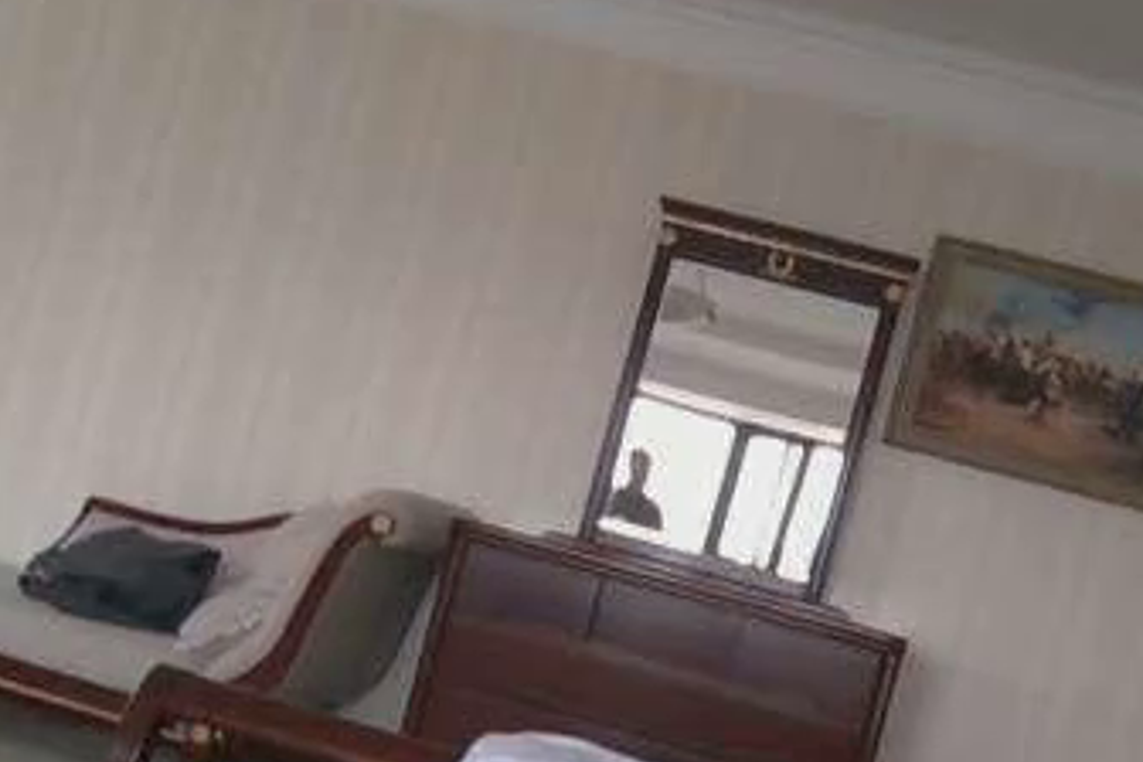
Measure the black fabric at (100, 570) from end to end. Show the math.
Actual size ≈ 43.9 cm
Edge pixels: (34, 557), (204, 591)
Size in the image = √((204 − 34)² + (591 − 557)²) = 173 px
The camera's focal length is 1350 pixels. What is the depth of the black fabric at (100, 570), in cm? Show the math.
Depth = focal length × actual size / size in the image = 1350 × 43.9 / 173 = 342.6 cm
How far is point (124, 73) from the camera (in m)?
3.932
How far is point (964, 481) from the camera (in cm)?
373.7
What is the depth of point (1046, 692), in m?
3.706
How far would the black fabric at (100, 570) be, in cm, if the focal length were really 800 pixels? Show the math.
Depth = focal length × actual size / size in the image = 800 × 43.9 / 173 = 203.0 cm
